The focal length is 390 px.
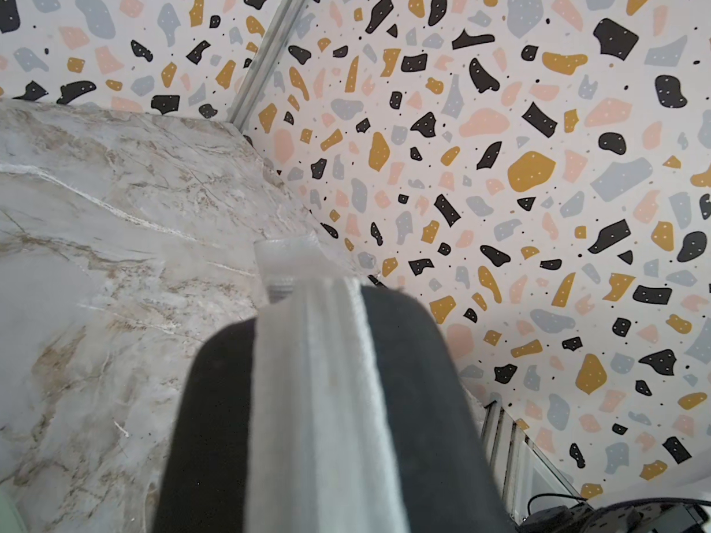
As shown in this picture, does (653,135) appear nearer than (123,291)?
No

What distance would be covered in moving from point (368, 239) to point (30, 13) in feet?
1.85

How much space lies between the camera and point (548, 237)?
634mm

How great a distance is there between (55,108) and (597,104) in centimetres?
73.0

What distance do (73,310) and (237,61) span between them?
1.784ft

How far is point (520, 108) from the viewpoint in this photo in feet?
2.02

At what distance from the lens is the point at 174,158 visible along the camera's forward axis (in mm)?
569

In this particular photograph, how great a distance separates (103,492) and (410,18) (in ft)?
2.31

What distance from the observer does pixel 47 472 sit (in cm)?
24.8

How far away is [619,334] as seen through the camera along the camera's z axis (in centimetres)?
62.1

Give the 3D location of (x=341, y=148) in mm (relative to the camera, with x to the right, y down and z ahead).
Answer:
(-30, -208, 745)

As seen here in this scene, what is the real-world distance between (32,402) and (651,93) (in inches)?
29.81

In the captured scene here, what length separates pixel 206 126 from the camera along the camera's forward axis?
0.69 meters

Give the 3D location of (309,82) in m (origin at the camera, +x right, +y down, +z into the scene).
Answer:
(-0.090, -0.326, 0.742)

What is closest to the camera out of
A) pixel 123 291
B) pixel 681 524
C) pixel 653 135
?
pixel 681 524

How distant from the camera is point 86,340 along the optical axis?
319mm

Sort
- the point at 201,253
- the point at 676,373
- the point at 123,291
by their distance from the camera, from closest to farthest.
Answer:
the point at 123,291, the point at 201,253, the point at 676,373

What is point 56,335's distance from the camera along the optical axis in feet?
1.00

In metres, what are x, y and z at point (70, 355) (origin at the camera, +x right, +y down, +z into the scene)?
(-0.235, 0.069, 0.303)

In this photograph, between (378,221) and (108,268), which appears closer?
(108,268)

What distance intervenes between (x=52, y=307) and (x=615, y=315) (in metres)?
0.72

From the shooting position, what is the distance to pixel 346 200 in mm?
764

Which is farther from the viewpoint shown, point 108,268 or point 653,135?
point 653,135
